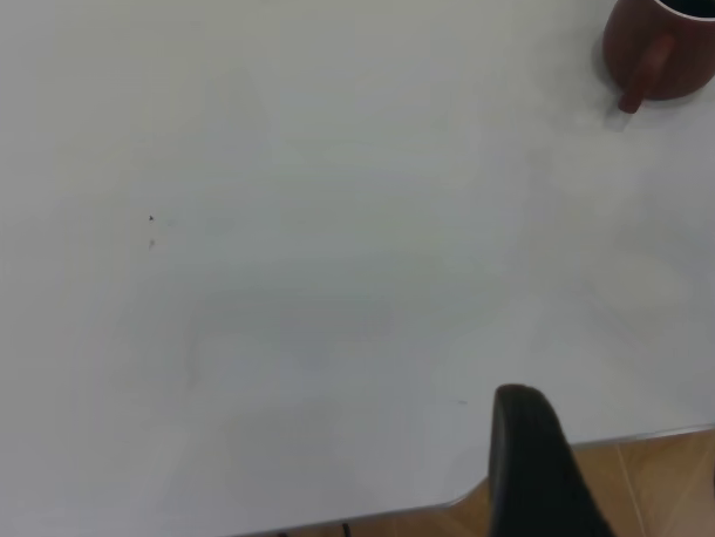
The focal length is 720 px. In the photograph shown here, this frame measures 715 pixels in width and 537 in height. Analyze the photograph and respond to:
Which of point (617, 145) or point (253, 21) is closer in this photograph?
point (617, 145)

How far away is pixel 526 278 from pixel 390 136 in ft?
0.52

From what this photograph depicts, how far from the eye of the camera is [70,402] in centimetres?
48.2

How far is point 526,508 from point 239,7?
62.5 centimetres

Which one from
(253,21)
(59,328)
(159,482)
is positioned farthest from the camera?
(253,21)

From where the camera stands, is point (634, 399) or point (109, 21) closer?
point (634, 399)

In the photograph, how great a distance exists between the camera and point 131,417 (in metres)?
0.48

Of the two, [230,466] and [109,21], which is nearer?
[230,466]

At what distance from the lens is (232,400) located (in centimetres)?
48.0

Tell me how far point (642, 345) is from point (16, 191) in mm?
473

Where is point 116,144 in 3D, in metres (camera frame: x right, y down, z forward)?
(-0.191, -0.098, 0.576)

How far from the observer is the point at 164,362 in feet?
1.62

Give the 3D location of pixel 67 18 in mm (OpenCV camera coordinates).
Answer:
(-254, -219, 638)

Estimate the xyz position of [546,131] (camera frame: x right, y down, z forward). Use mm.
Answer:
(151, -109, 575)

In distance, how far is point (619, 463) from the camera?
1363 mm

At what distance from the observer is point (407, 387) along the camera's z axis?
0.48 m

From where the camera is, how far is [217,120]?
58.6 cm

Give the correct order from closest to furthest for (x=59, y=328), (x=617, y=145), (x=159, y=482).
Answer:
1. (x=159, y=482)
2. (x=59, y=328)
3. (x=617, y=145)

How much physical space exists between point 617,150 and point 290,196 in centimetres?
25.8

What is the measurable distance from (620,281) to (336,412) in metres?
0.22

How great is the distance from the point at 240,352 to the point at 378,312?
0.326ft

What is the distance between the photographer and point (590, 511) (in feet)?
0.29

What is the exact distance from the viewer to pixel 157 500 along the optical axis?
453mm
